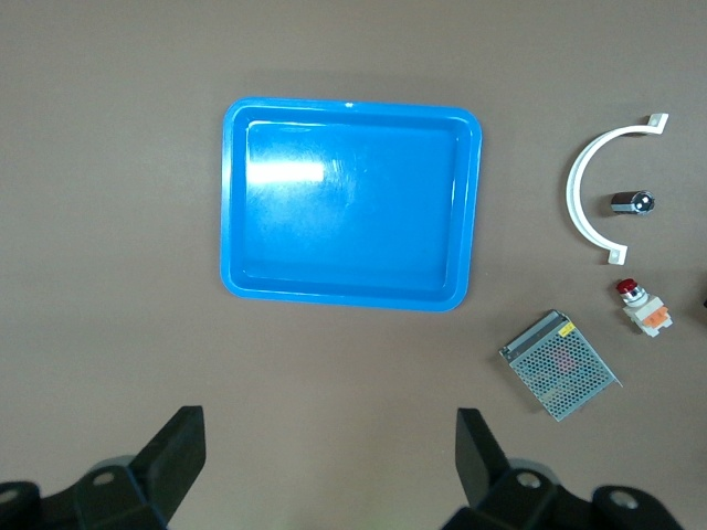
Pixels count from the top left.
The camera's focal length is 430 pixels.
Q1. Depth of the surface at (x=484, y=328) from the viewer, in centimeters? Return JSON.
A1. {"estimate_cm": 60.1}

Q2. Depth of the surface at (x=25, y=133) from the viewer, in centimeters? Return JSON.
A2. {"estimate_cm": 58.8}

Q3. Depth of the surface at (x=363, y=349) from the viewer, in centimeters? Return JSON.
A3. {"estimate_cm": 61.2}

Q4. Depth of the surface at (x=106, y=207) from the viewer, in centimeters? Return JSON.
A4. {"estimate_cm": 59.8}

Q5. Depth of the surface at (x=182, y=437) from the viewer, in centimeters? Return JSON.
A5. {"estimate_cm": 13.2}

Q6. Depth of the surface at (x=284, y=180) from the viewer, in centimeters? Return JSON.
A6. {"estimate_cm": 58.3}

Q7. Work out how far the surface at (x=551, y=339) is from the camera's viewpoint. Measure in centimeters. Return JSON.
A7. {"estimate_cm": 55.7}

